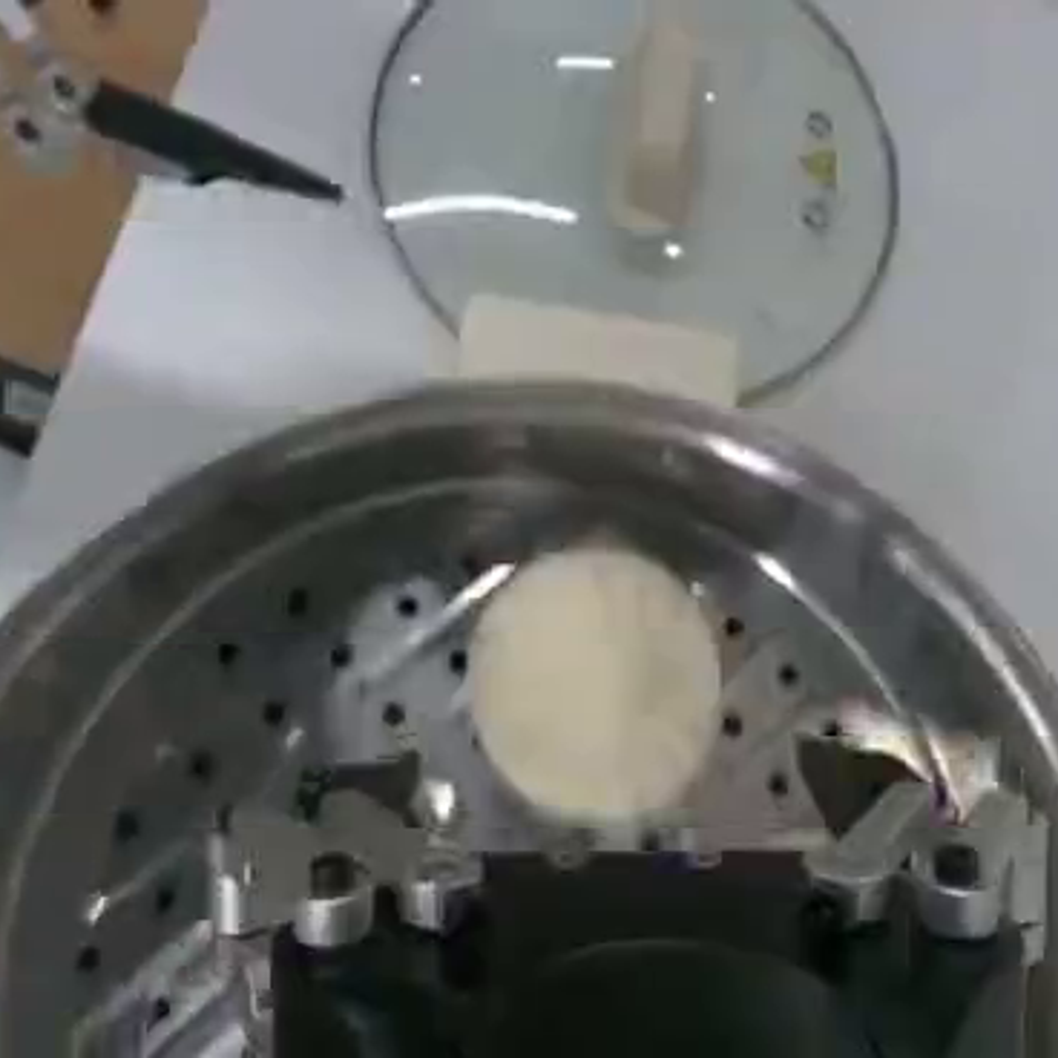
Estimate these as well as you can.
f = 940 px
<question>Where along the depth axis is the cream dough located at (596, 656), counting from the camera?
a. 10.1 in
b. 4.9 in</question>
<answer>a</answer>
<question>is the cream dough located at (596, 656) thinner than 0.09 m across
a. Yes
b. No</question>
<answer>a</answer>
